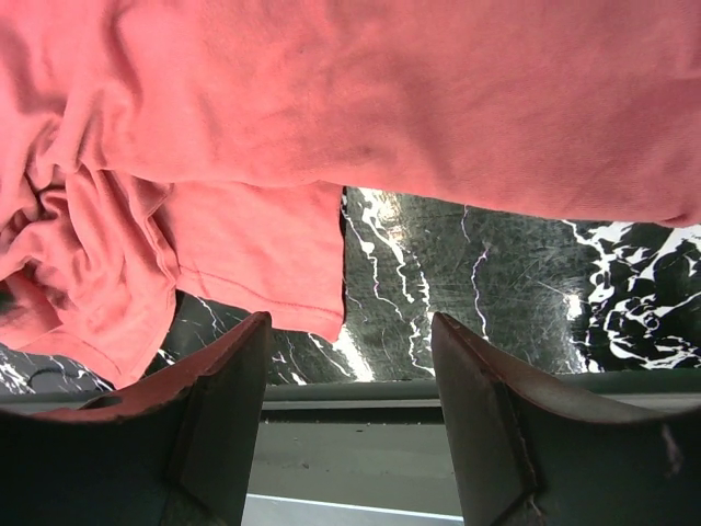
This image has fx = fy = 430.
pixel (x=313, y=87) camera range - 6.8 in
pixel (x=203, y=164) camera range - 8.2 in
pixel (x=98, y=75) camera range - 7.2 in
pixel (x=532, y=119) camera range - 6.4 in
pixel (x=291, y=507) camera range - 17.5 in
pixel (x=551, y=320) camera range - 8.5 in
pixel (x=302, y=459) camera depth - 14.8 in
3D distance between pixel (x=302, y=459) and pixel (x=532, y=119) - 13.0 in
